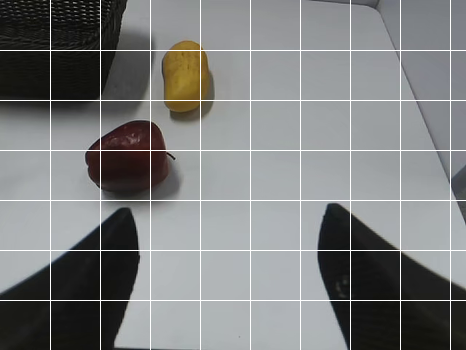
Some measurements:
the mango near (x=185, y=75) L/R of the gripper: left
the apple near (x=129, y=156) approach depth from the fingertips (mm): 222
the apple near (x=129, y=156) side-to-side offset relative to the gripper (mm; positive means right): -95
